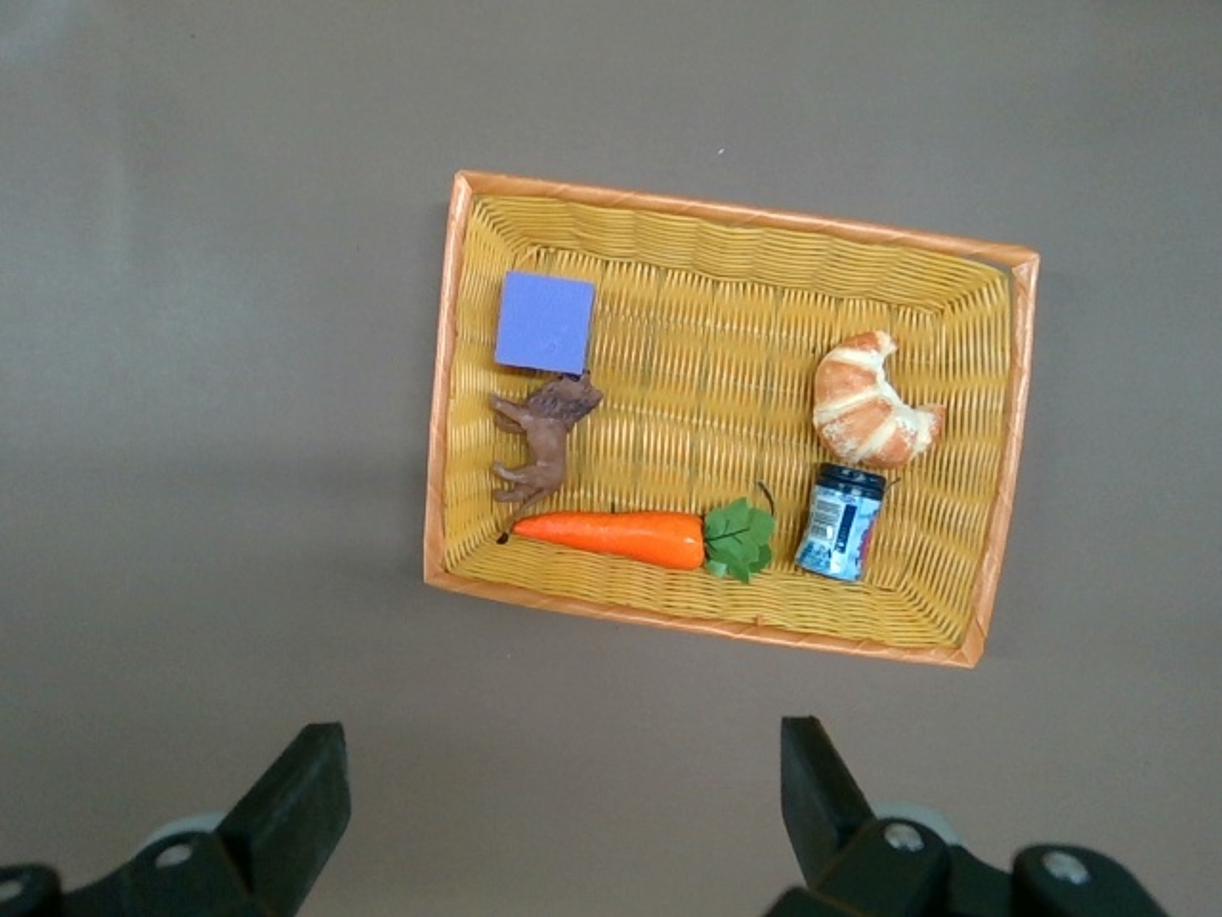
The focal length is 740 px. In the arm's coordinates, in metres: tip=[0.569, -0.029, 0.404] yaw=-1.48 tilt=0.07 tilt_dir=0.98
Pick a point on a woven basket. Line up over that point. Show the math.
Woven basket: at (722, 300)
Going straight down, the gripper lands at: (624, 502)
Gap right in the picture ~ 0.075 m
Gap up in the picture ~ 0.150 m
Picture right, in the arm's axes = (cos(yaw), sin(yaw)) = (cos(-1.48), sin(-1.48)) = (0.091, -0.996)
Picture up, in the arm's axes = (-sin(yaw), cos(yaw)) = (0.996, 0.091)
Move = gap right * picture right + gap up * picture up = 0.075 * (0.091, -0.996) + 0.150 * (0.996, 0.091) = (0.156, -0.061) m
Goal = tip + move = (0.569, -0.029) + (0.156, -0.061) = (0.725, -0.090) m
Length of the move = sqrt(0.156**2 + (-0.061)**2) = 0.168 m
Lined up before moving (within 0.02 m)? 0.168 >= 0.02, so no
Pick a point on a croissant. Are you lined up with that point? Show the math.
Croissant: at (867, 425)
Going straight down, the gripper lands at: (624, 502)
Gap right in the picture ~ 0.168 m
Gap up in the picture ~ 0.058 m
Picture right, in the arm's axes = (cos(yaw), sin(yaw)) = (cos(-1.48), sin(-1.48)) = (0.091, -0.996)
Picture up, in the arm's axes = (-sin(yaw), cos(yaw)) = (0.996, 0.091)
Move = gap right * picture right + gap up * picture up = 0.168 * (0.091, -0.996) + 0.058 * (0.996, 0.091) = (0.073, -0.162) m
Goal = tip + move = (0.569, -0.029) + (0.073, -0.162) = (0.642, -0.191) m
Length of the move = sqrt(0.073**2 + (-0.162)**2) = 0.178 m
Lined up (within 0.02 m)? 0.178 >= 0.02, so no
